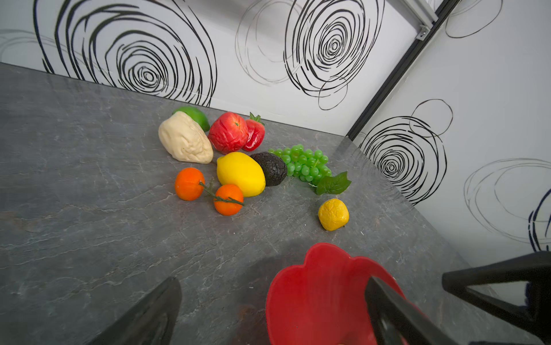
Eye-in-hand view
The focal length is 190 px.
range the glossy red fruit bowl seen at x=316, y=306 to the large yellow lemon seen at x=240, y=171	0.202m
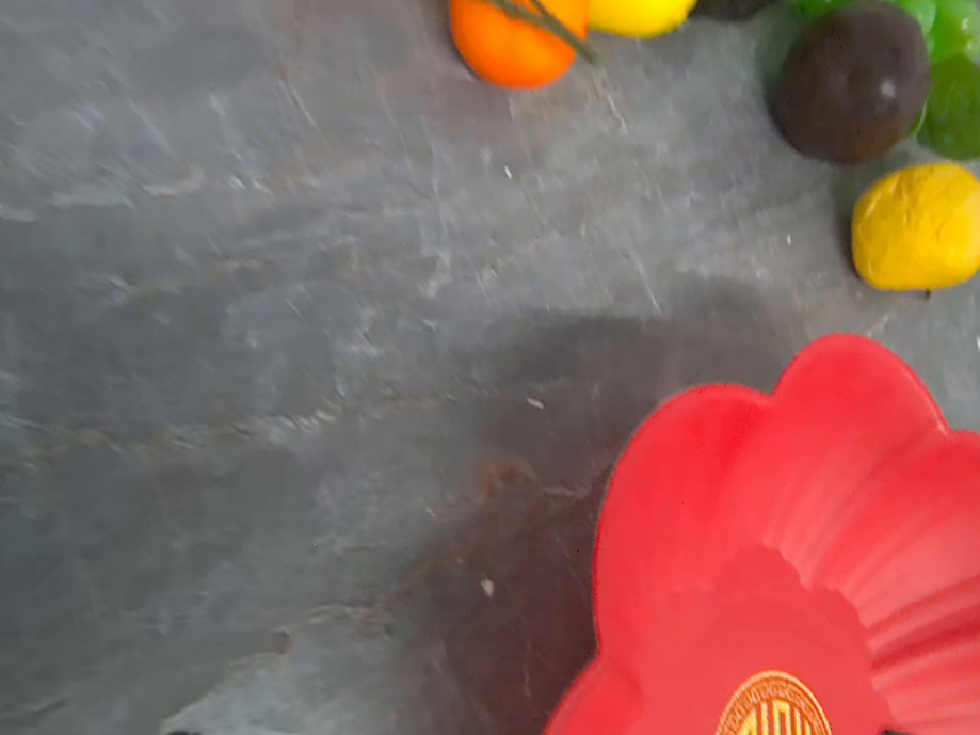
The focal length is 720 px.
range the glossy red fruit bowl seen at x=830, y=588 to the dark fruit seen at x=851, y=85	0.184m
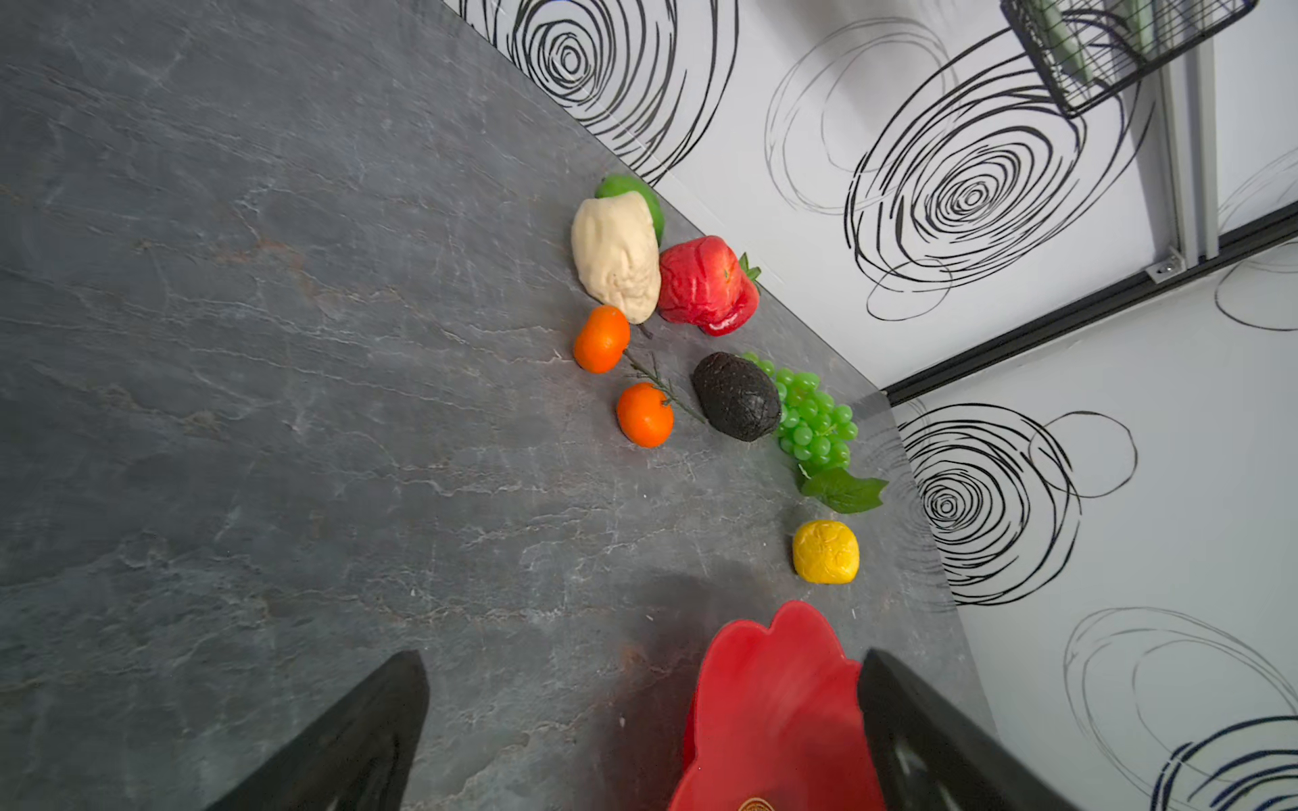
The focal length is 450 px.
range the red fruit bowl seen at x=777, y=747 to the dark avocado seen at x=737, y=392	0.233m
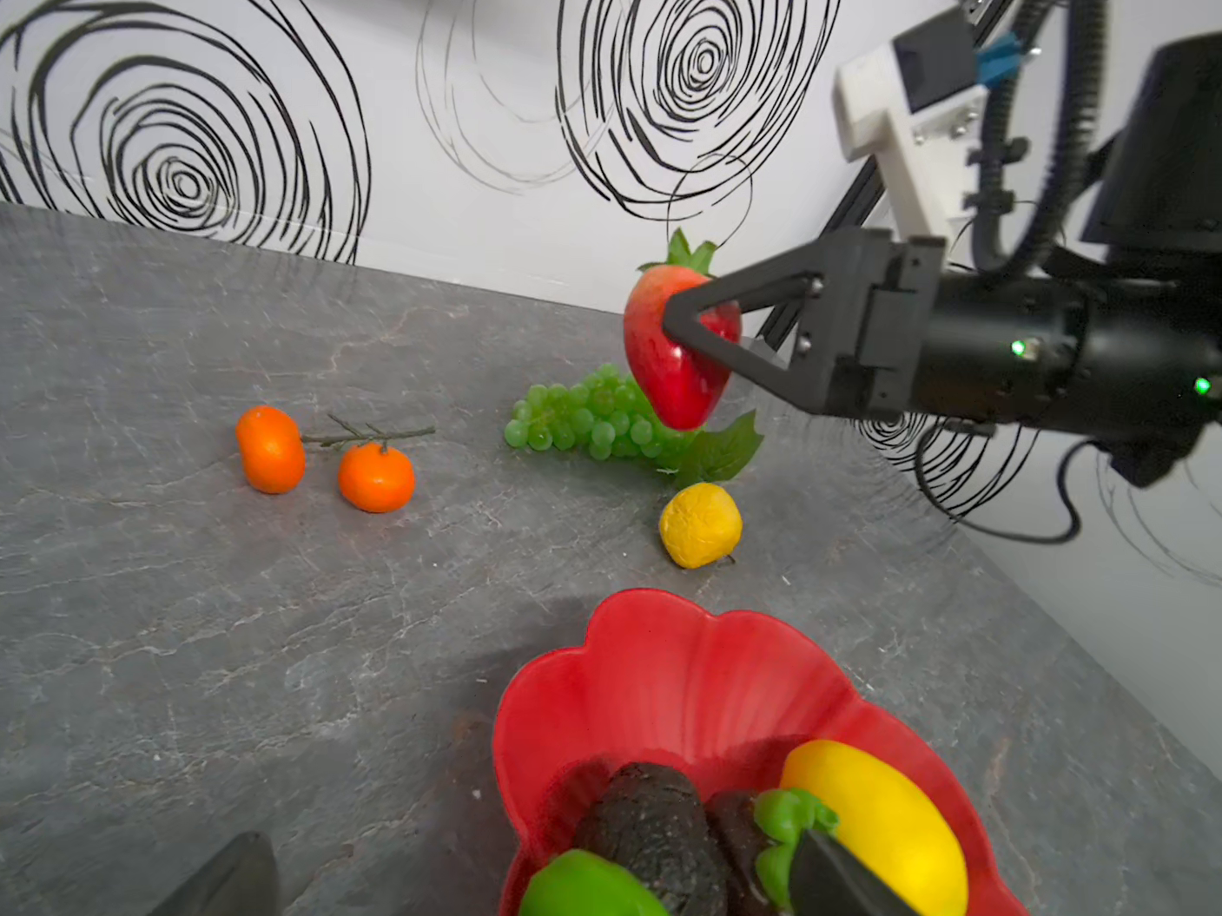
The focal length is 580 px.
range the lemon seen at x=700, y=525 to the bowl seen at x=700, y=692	0.115m
